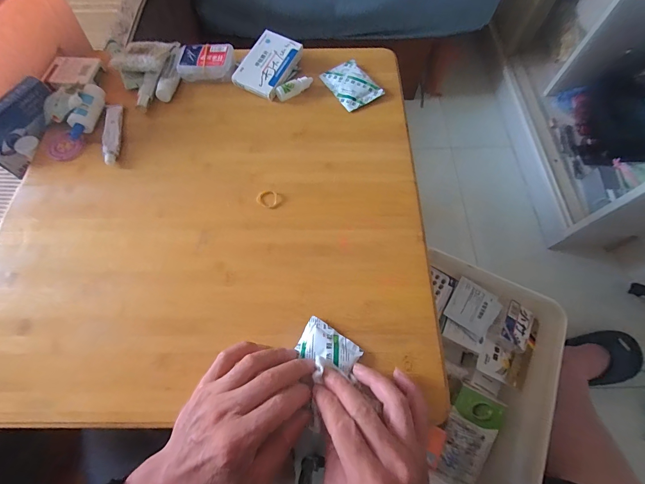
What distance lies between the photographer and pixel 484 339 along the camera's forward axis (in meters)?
0.535

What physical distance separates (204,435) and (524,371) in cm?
52.8

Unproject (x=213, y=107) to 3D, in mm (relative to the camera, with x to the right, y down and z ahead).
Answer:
(-176, -217, 490)

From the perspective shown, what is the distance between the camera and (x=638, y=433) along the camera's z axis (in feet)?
2.548

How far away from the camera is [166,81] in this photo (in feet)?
1.621

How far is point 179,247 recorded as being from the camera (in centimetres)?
38.9

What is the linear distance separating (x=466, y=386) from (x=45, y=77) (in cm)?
87.1

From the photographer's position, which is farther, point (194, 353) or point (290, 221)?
point (290, 221)

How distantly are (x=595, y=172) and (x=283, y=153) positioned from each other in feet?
3.254

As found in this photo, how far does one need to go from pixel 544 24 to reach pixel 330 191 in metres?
1.220

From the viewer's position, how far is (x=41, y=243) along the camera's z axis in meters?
0.400

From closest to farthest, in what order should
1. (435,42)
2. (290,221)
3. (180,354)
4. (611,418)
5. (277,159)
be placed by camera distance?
(180,354)
(290,221)
(277,159)
(611,418)
(435,42)

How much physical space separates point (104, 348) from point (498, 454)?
59.8cm

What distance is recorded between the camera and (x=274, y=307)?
0.359 metres

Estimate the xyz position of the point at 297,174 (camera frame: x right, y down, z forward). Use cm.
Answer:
(-3.6, -9.6, 43.1)

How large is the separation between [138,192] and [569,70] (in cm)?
137.2

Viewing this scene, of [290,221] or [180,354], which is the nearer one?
[180,354]

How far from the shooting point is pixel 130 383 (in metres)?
0.325

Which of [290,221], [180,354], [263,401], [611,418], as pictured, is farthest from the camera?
[611,418]

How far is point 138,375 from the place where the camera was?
32.8 centimetres

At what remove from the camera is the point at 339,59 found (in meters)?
0.533

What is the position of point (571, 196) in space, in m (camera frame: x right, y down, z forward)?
(0.755, -0.140, 0.918)

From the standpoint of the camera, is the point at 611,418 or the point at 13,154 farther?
the point at 611,418
